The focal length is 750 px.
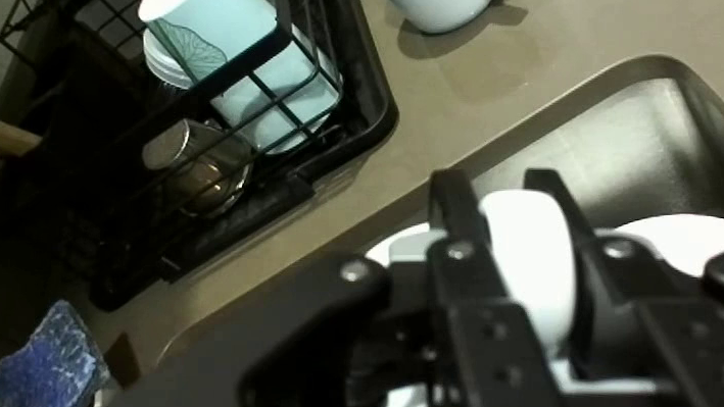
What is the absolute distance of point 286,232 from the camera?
1.722 feet

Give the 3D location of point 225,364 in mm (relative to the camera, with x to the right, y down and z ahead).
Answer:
(-18, 21, 100)

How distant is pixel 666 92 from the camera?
446 millimetres

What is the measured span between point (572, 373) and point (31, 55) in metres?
0.725

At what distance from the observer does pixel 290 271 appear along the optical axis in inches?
19.95

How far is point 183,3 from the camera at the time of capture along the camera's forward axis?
47.4 cm

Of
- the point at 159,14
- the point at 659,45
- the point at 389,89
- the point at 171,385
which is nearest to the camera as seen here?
the point at 171,385

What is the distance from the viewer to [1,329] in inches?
23.13

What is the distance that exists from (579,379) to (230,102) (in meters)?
0.411

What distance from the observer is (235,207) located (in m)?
0.563

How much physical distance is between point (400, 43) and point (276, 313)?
49.7 centimetres

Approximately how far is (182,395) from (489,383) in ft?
0.124

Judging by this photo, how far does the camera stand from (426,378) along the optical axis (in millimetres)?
128

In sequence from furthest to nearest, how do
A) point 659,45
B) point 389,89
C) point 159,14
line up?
1. point 389,89
2. point 159,14
3. point 659,45

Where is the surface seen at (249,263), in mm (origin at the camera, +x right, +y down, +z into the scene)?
(-78, 42, 527)

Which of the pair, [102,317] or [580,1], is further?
[102,317]

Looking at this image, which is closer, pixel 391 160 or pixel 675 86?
pixel 675 86

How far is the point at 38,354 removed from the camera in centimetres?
47.4

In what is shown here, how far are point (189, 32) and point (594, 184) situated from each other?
0.955 ft

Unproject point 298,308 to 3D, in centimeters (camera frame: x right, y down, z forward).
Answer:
(-0.9, 1.5, 11.2)

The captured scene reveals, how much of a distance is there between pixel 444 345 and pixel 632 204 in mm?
454

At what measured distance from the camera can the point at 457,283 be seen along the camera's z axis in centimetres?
11.9

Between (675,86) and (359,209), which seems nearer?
(675,86)
